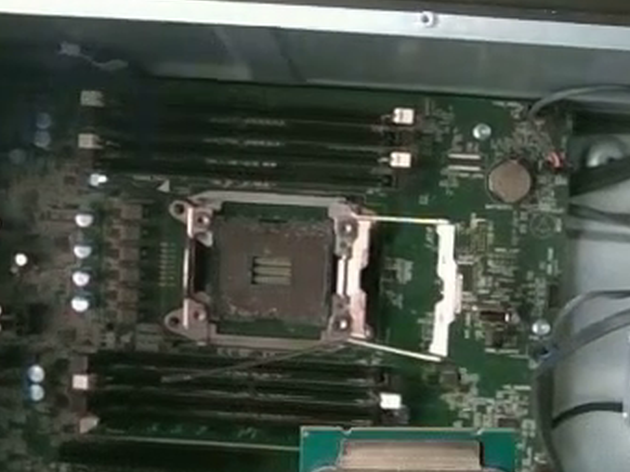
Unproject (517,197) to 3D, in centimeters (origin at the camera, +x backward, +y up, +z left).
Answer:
(-35.4, 1.9, -9.9)

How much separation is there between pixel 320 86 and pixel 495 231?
0.112m

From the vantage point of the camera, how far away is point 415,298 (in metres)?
0.365

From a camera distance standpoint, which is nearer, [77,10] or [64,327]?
[77,10]

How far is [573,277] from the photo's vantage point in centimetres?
37.3

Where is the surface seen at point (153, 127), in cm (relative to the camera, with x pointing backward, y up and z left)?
(-37.1, 5.4, 7.9)

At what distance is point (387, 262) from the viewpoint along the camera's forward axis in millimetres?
365

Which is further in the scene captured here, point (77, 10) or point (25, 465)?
point (25, 465)

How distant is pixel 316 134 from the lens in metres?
0.364

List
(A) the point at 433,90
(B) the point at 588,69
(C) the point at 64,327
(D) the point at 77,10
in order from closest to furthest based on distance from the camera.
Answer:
(D) the point at 77,10 → (B) the point at 588,69 → (A) the point at 433,90 → (C) the point at 64,327

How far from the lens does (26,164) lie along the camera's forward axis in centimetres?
37.7

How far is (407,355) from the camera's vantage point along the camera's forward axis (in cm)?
36.6

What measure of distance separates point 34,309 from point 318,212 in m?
0.151

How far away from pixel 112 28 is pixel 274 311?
0.494 feet

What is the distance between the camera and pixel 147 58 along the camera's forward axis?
0.339m

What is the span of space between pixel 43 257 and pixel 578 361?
0.278 meters

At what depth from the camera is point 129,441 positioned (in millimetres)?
374
